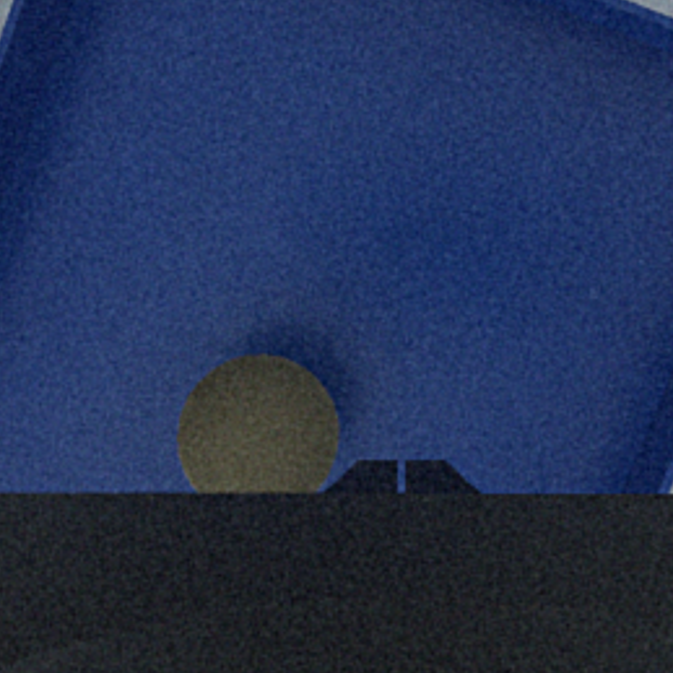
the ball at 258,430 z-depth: 26 cm
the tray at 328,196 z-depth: 29 cm
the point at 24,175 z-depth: 30 cm
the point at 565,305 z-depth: 29 cm
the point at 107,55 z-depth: 29 cm
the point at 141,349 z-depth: 30 cm
